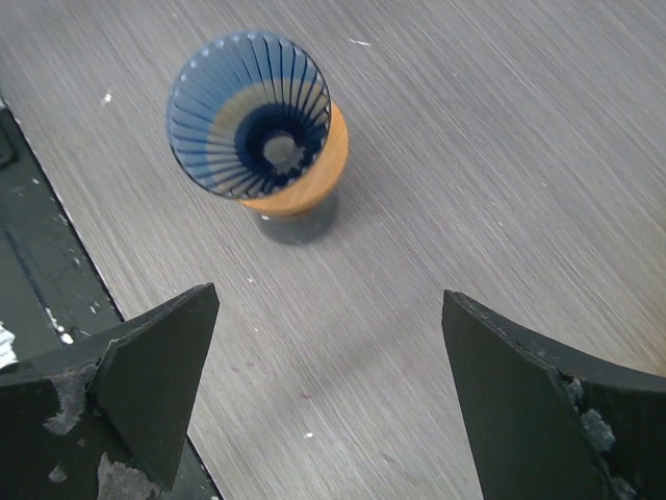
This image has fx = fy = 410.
Question: I'd like to know which is nearer the camera: the surface at [51, 467] or the orange-brown cup near [313, 180].
A) the surface at [51, 467]
B) the orange-brown cup near [313, 180]
Answer: A

Question: Give an estimate of the distance between the orange-brown cup near [313, 180] and the coffee filter near [227, 125].
A) 0.104 metres
B) 0.043 metres
C) 0.067 metres
Answer: C

Question: What's the distance to the coffee filter near [227, 125] from the camera position?
A) 0.617 metres
B) 0.267 metres
C) 0.406 metres
Answer: B

Question: Checking: how far is the blue ribbed dripper near [251, 116] from my camera right now?
A) 0.538 metres
B) 1.042 metres
C) 0.278 metres
Answer: C

Question: Relative to the camera, is the surface at [636, 366] farther off than the surface at [552, 63]?
A) No
B) Yes
Answer: A

Question: Depth reading at the surface at [411, 449]?
A) 0.375 metres
B) 0.768 metres
C) 0.183 metres
Answer: A

